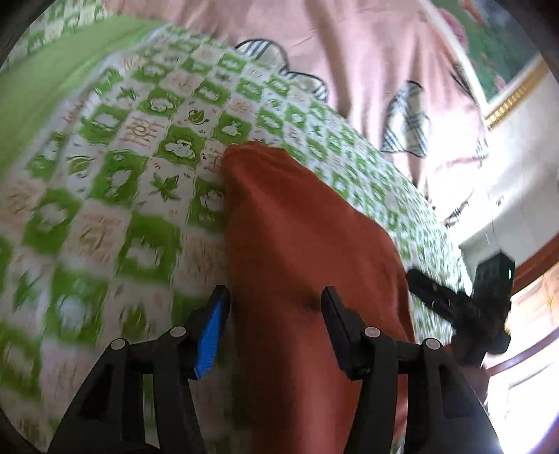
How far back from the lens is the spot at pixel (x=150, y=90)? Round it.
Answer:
6 inches
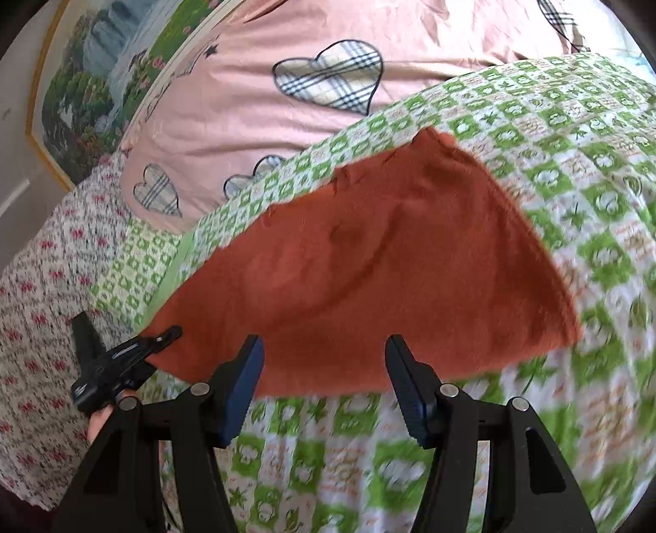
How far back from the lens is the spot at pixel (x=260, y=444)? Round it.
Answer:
8 inches
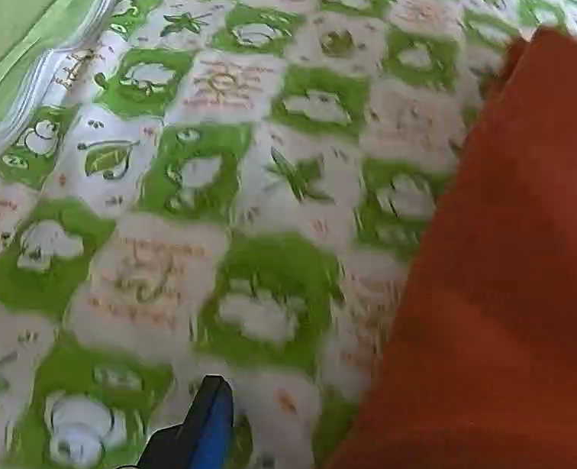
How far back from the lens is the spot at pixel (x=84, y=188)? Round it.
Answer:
6 inches
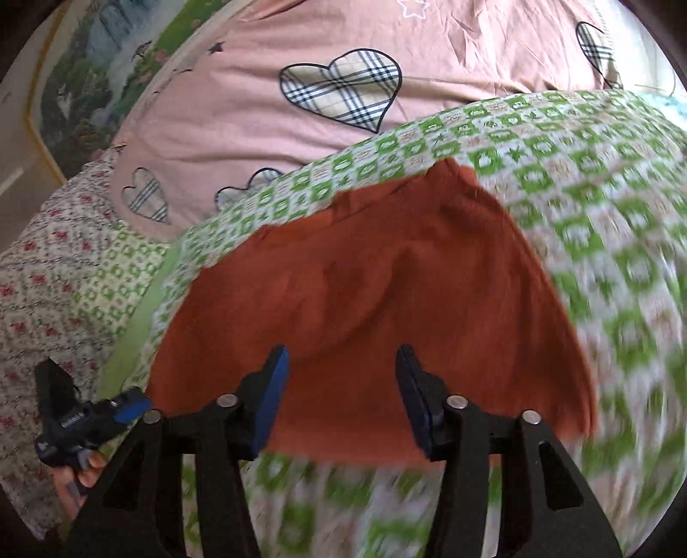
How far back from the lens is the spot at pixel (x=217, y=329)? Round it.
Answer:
12 inches
